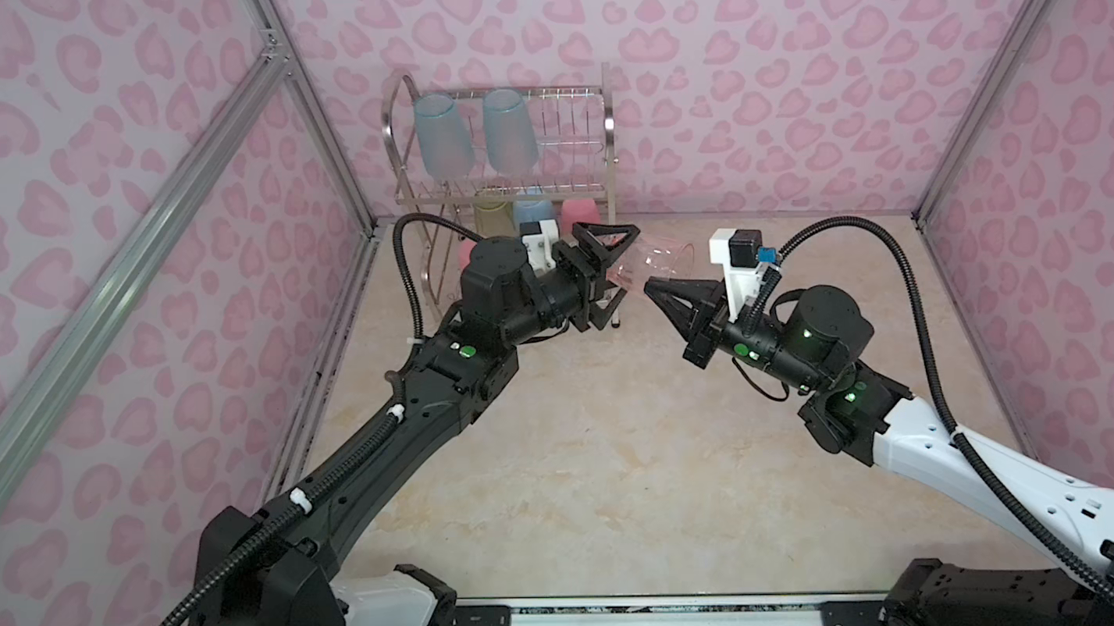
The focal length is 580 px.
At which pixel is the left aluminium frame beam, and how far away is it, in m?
(272, 62), 0.907 m
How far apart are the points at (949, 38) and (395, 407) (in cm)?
101.3
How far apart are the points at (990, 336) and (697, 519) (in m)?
0.662
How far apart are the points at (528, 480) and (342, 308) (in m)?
0.533
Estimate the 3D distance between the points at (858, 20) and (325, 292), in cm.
106.8
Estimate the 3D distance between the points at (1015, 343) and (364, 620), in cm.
105.8
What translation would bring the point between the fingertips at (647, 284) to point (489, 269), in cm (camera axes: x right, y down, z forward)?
-15.7, -1.7, -10.5
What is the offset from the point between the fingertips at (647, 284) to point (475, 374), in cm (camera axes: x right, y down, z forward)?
-16.8, 8.1, -11.4
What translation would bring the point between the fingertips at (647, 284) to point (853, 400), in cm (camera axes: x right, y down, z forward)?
19.4, 11.0, -9.8
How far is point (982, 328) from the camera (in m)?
1.093
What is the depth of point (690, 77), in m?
1.031
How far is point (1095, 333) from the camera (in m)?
0.842
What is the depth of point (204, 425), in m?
0.803
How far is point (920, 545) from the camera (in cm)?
83.1
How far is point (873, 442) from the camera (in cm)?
54.2
